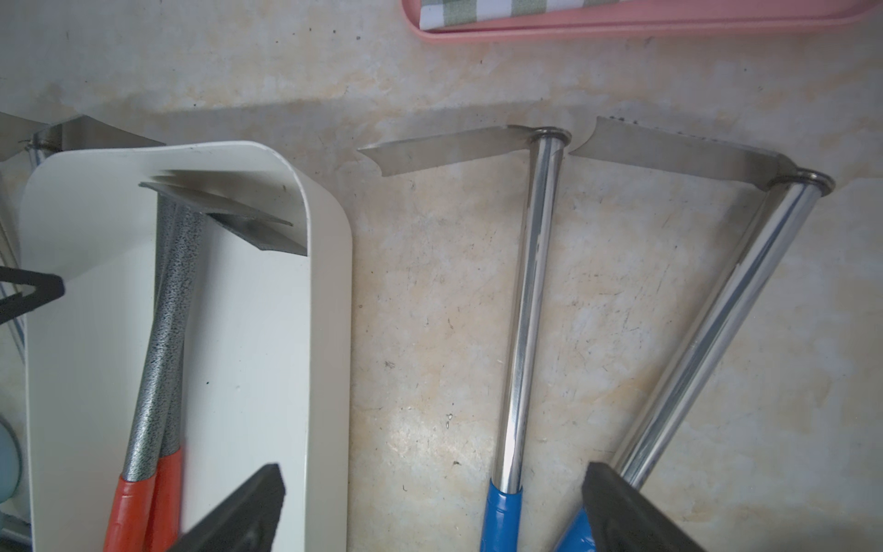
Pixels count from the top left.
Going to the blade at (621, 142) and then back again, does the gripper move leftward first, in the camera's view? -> no
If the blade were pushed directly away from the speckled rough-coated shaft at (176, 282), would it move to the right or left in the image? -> right
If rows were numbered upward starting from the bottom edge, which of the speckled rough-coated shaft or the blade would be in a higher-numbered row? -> the blade
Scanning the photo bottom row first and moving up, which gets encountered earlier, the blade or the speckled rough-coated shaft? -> the speckled rough-coated shaft
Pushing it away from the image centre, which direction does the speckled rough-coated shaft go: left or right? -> left
